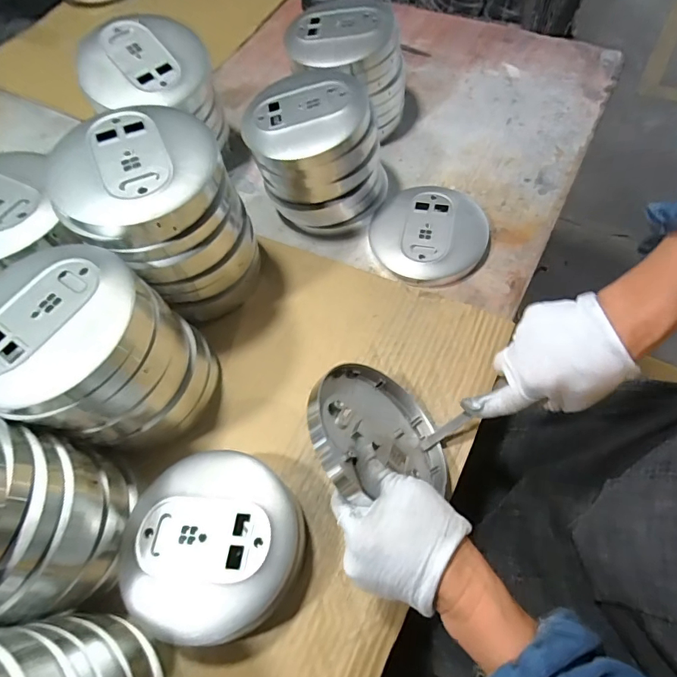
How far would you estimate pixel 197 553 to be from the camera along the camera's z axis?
1.126 ft

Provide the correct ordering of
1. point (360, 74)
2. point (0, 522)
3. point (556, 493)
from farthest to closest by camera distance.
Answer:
point (360, 74)
point (556, 493)
point (0, 522)

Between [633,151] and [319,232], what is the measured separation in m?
1.305

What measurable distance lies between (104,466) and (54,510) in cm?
6.5

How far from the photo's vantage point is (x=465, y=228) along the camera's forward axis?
500 millimetres

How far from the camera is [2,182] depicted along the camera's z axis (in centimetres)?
42.2

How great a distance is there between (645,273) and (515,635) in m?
0.263

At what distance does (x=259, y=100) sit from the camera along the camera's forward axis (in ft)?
1.581

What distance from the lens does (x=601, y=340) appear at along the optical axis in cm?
29.6

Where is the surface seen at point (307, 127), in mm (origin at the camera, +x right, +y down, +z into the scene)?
(-28, -210, 443)

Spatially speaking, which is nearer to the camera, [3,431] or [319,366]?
[3,431]

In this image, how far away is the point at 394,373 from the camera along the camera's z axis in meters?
0.441

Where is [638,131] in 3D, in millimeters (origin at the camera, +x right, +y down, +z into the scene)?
(1065, -733, 1467)

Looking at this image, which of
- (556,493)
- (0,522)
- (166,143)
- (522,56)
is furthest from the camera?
(522,56)

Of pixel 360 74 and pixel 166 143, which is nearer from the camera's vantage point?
pixel 166 143

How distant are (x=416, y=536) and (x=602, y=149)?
159.1 centimetres

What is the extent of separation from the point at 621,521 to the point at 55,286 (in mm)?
481

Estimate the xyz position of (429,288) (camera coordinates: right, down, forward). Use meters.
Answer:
(0.103, -0.055, 0.481)

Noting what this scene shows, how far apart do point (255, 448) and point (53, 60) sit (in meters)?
0.769

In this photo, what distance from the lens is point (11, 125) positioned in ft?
2.400

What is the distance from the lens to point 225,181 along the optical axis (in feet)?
1.403

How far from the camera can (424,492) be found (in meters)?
0.302
